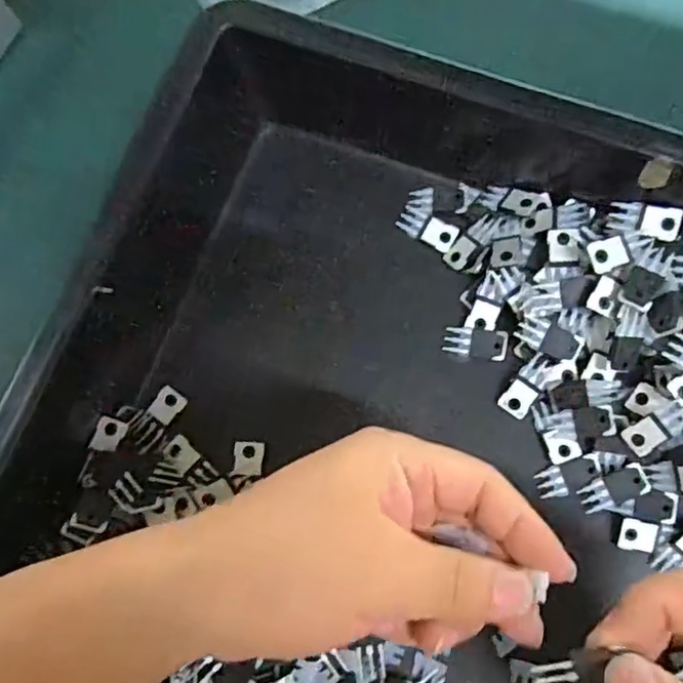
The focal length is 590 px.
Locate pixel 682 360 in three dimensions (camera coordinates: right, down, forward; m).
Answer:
(0.164, 0.010, 0.269)

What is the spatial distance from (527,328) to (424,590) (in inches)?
5.94

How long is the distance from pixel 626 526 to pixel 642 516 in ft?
0.036

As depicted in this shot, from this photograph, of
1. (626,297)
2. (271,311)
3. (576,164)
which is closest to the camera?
(626,297)

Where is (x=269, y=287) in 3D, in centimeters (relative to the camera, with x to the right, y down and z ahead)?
(-3.8, -2.9, 34.6)

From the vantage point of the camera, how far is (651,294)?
269mm

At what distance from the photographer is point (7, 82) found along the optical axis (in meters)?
0.418

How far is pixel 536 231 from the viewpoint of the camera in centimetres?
31.2

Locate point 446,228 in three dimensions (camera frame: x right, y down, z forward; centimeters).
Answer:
(6.1, -6.2, 33.3)

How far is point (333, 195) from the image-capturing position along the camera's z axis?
0.348 meters

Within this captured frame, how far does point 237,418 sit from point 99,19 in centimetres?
31.2

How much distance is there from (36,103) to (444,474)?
39.3 centimetres

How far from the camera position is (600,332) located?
294 millimetres

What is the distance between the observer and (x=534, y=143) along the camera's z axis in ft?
1.030

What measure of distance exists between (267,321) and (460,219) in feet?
0.405

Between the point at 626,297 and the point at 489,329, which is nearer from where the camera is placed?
the point at 626,297

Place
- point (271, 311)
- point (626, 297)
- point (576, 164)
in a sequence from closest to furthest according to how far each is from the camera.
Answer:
point (626, 297) < point (576, 164) < point (271, 311)

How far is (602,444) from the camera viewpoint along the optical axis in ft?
0.947

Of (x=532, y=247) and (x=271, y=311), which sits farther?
(x=271, y=311)

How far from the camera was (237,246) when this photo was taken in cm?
34.4

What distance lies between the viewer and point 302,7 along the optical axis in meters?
0.389

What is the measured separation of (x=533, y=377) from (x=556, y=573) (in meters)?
0.123
